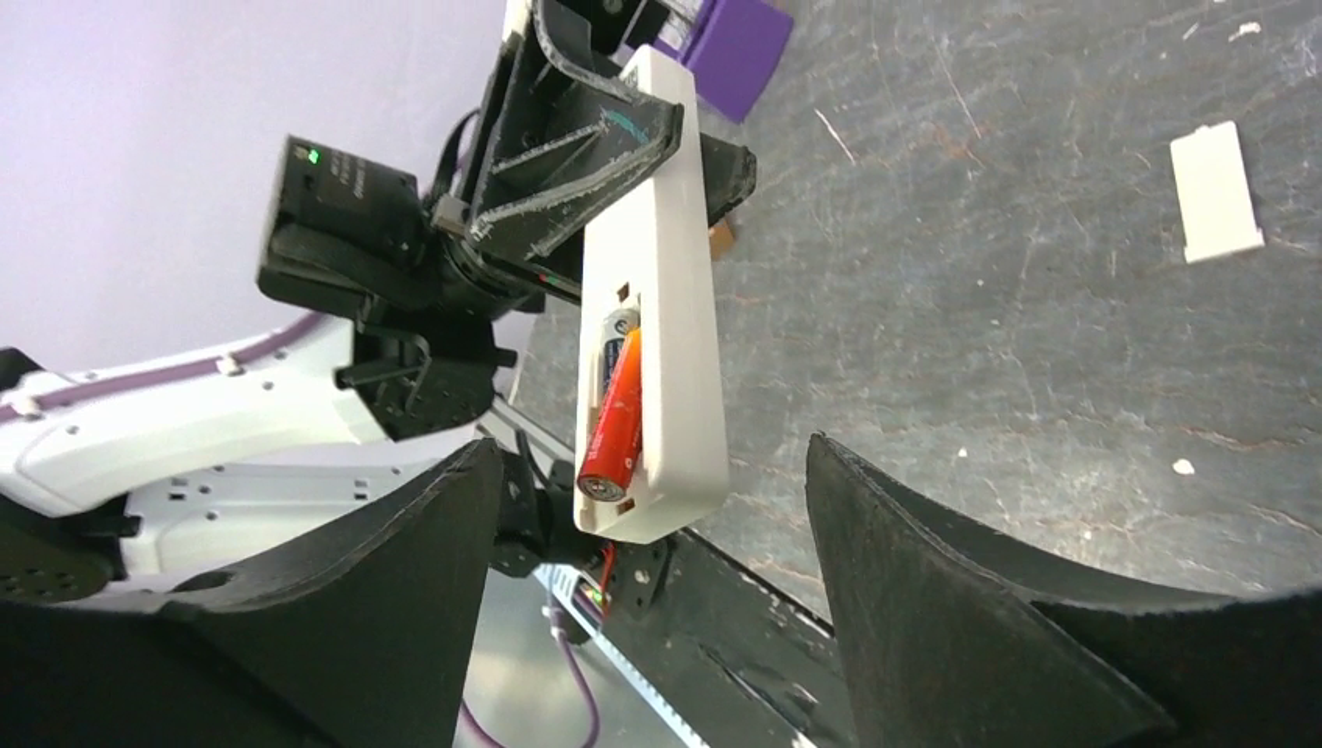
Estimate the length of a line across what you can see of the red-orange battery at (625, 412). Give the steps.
Actual size ≈ 3.2 cm
Edge pixels: (598, 498), (642, 364)
Size in the image = √((642 - 598)² + (498 - 364)²) = 141 px
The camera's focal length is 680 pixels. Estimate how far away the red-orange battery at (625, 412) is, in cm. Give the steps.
Depth = focal length × actual size / size in the image = 680 × 3.2 / 141 = 15.4 cm
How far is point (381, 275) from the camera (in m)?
0.30
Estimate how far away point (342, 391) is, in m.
0.34
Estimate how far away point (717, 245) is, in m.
0.55
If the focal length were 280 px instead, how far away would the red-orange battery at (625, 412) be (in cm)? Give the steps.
Depth = focal length × actual size / size in the image = 280 × 3.2 / 141 = 6.4 cm
